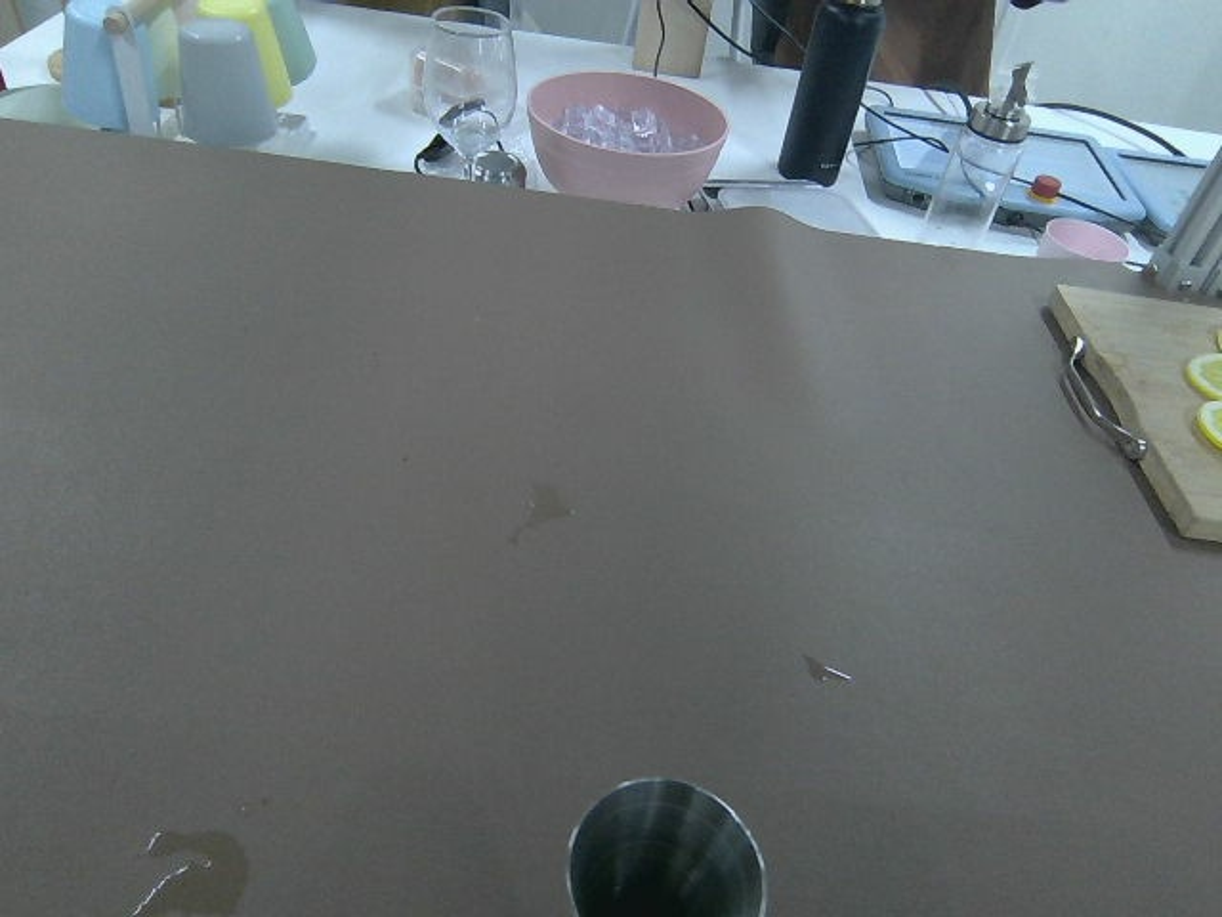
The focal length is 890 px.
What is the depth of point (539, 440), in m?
0.483
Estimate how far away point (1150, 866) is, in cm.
34.6
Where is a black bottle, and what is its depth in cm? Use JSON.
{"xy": [846, 33], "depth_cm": 89.7}
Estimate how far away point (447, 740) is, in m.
0.348
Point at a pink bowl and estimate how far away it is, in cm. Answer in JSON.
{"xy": [659, 180], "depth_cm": 79.9}
